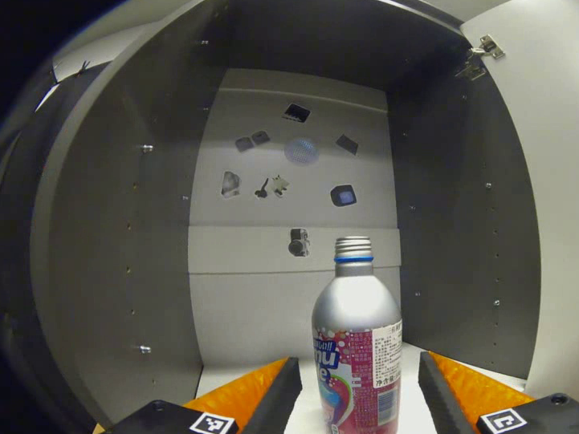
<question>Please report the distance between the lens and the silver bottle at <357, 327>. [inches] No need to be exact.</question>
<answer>Close to 6 inches.</answer>
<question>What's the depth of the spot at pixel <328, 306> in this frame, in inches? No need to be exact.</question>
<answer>Somewhere near 6 inches.</answer>
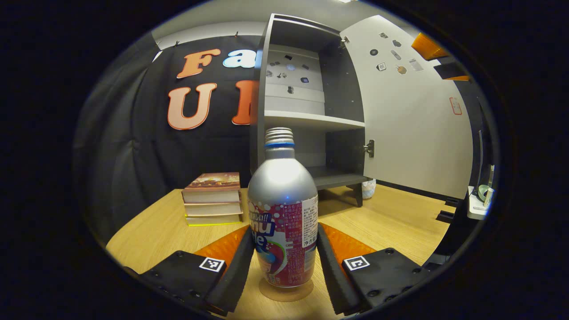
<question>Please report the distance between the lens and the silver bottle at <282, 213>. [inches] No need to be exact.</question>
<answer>Close to 4 inches.</answer>
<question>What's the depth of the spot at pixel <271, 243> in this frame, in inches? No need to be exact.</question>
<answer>Somewhere near 4 inches.</answer>
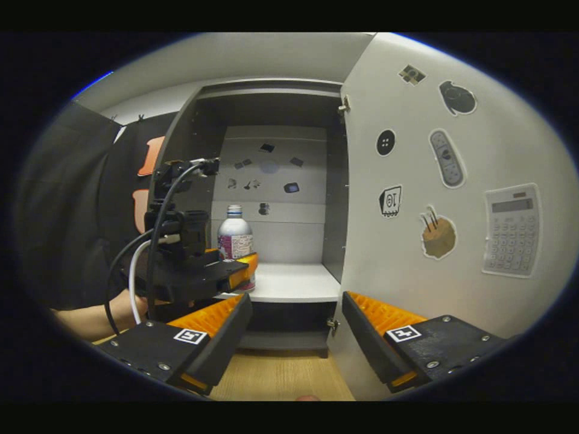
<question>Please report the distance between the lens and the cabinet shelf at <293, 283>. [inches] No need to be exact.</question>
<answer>Close to 7 inches.</answer>
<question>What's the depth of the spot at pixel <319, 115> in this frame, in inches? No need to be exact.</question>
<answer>Somewhere near 8 inches.</answer>
